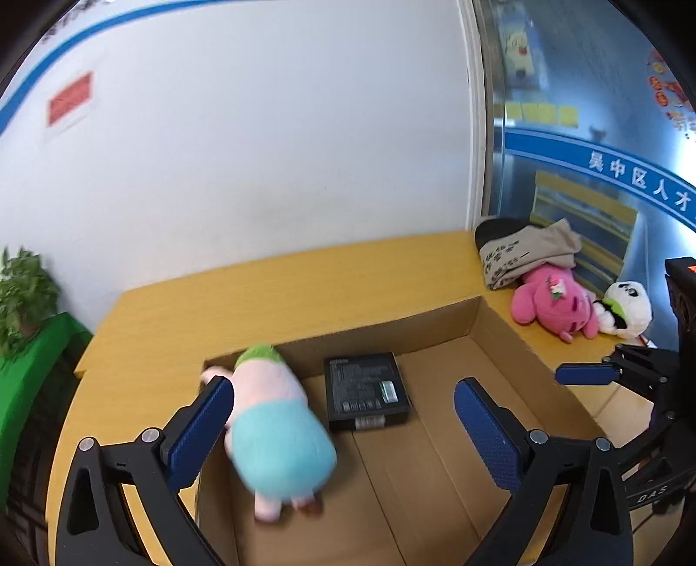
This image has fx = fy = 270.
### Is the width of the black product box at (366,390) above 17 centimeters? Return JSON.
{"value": false}

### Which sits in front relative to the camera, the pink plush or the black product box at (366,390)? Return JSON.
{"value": "black product box"}

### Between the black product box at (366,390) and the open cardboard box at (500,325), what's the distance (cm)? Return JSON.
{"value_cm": 23.9}

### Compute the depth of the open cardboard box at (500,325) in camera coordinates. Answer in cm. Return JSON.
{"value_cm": 37.2}

